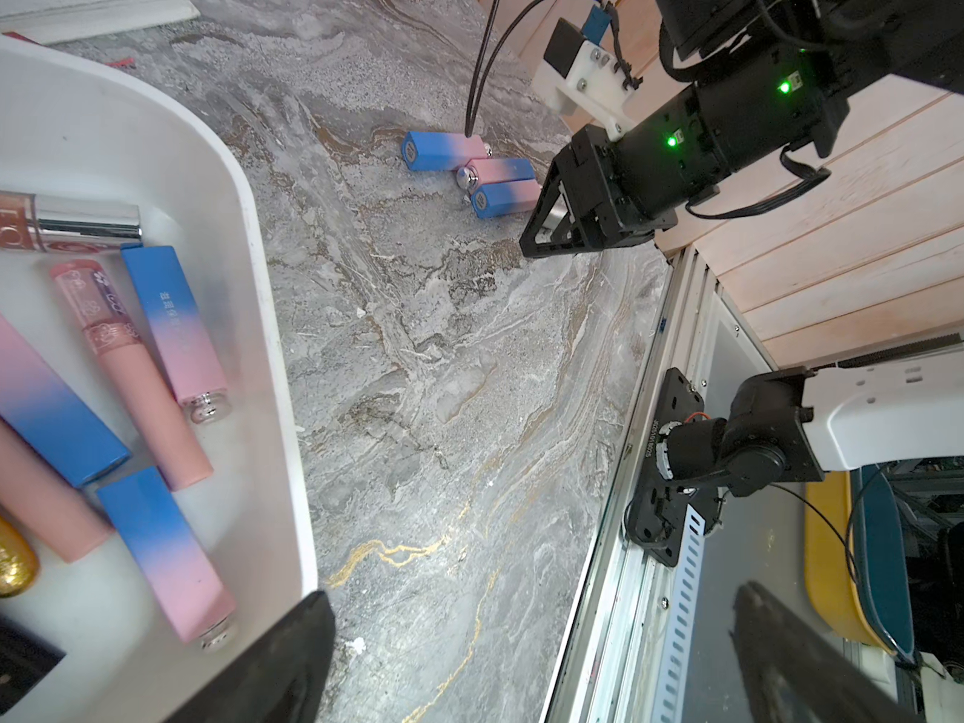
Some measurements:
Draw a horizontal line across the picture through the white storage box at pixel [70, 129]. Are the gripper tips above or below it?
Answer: below
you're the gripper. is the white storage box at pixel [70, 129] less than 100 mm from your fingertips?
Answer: no
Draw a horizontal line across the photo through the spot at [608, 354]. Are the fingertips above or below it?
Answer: below
